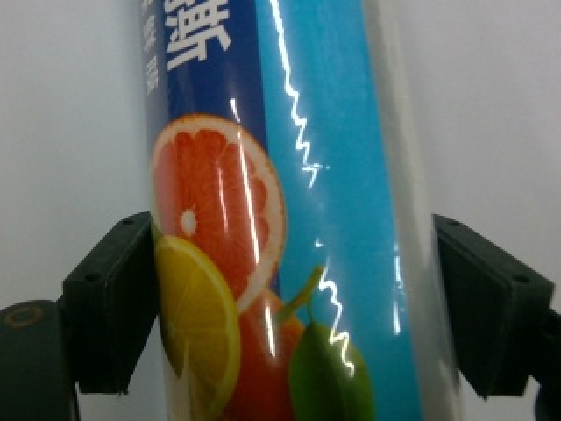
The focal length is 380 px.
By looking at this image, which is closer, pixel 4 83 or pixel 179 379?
pixel 179 379

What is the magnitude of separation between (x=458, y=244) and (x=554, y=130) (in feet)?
0.272

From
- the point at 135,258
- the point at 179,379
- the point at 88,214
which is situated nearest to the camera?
the point at 179,379

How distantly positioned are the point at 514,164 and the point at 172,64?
0.376ft

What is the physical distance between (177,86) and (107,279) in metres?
0.034

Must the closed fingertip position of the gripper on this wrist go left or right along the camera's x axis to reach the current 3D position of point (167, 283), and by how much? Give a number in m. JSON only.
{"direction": "left", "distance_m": 0.017}

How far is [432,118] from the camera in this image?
0.418ft

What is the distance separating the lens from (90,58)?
113mm

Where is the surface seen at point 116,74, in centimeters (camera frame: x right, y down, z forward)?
(-5.0, -4.2, 11.3)

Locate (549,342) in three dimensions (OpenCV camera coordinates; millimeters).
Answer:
(44, 22, 65)

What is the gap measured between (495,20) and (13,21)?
16.0 cm

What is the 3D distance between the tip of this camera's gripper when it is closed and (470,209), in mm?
60

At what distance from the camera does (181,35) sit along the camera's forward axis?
2.53 inches

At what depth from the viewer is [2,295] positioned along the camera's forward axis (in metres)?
0.097

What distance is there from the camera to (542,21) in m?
0.141

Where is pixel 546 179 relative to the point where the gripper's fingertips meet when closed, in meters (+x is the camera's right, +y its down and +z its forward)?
(0.086, -0.016, 0.017)

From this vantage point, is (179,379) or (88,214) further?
(88,214)

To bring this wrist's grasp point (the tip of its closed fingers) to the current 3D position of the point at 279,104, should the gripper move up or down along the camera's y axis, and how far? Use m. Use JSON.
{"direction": "up", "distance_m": 0.023}

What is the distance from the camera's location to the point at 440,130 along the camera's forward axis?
127 mm

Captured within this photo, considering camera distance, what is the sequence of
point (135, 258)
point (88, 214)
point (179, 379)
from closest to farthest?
point (179, 379) < point (135, 258) < point (88, 214)

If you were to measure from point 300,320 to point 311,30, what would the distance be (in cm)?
4.5

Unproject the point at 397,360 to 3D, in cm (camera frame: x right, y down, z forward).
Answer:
(1.6, 2.1, 5.5)

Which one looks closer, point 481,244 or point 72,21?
point 481,244

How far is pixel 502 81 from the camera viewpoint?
0.134 metres

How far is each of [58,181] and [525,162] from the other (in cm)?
14.6

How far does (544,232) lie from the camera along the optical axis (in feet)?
0.415

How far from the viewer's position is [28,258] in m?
0.100
